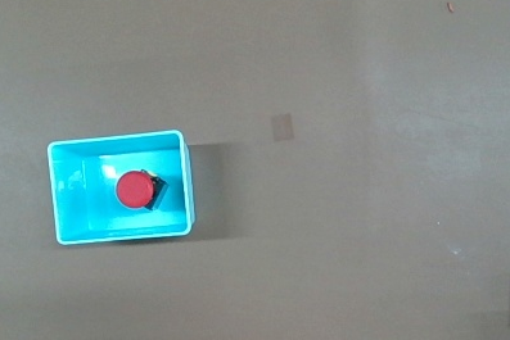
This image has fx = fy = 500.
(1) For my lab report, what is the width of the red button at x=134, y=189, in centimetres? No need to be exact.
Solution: 4 centimetres
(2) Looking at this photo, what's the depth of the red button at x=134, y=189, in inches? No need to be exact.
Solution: 20 inches
